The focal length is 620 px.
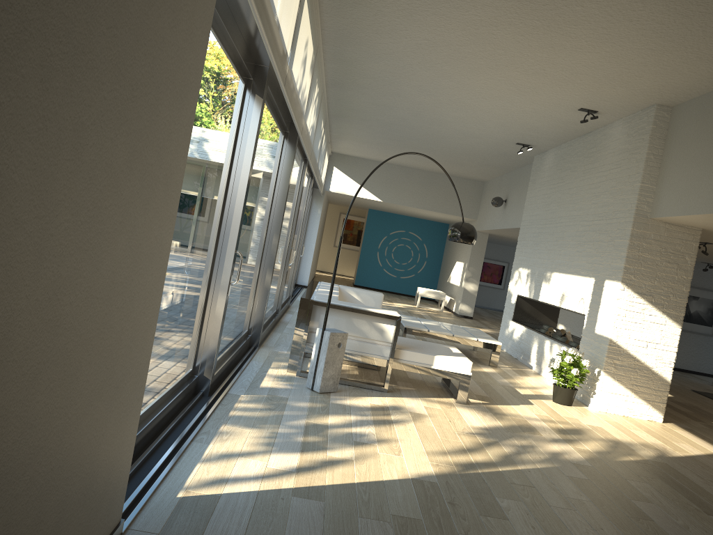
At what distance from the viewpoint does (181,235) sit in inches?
124

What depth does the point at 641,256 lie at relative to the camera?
6.04 meters

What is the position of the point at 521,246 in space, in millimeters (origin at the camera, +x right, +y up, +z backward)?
(2536, 193, -9469)

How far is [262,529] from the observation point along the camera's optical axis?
242 centimetres

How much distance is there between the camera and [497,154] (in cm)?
1014

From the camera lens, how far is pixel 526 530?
2.89 meters

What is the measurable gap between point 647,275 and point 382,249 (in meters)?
11.3

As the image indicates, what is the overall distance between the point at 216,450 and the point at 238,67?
2202mm

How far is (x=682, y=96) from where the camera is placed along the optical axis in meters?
5.64

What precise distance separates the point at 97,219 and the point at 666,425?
6.09m

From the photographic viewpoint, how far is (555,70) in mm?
5602

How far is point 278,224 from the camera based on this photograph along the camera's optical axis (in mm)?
5964

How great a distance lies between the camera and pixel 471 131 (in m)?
8.79

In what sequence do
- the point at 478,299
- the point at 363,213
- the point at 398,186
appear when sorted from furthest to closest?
the point at 363,213
the point at 478,299
the point at 398,186

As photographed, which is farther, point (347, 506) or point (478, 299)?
point (478, 299)

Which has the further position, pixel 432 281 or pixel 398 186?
pixel 432 281

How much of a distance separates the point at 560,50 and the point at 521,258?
472cm

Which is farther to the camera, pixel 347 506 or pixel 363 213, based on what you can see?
pixel 363 213

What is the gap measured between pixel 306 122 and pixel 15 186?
17.7 feet

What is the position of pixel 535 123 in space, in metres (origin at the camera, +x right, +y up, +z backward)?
(2.22, 1.68, -7.65)

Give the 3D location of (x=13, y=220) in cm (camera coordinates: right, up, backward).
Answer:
(-61, 7, -109)

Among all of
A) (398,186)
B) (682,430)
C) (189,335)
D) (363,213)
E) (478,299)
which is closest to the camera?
(189,335)

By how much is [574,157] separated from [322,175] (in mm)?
5485
